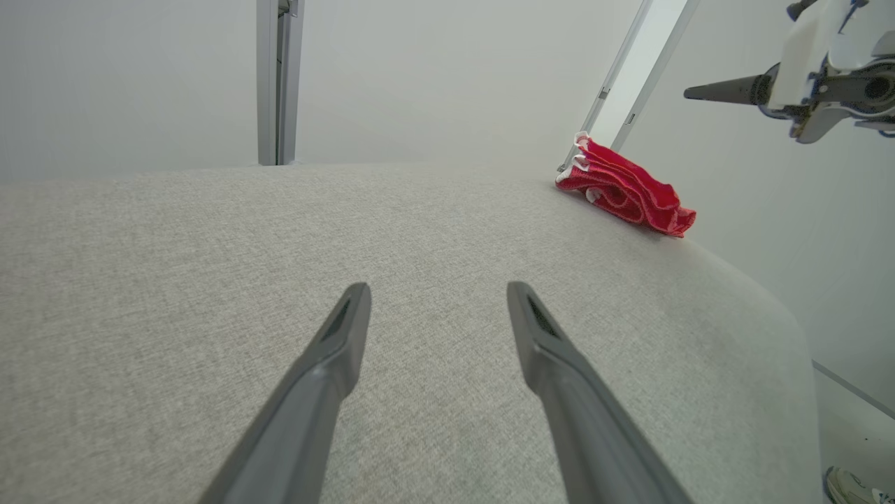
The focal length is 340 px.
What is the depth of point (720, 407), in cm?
21.7
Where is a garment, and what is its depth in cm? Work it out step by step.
Pixel: (626, 189)
Endpoints: (572, 161), (694, 220)
Span in the image = sqrt((694 - 572)^2 + (220 - 161)^2) = 136 px
Physical span ≈ 18.0 cm
Distance = focal length * physical span / span in the image = 340 * 18.0 / 136 = 45.0 cm
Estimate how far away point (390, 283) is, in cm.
20.7
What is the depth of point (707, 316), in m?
0.31
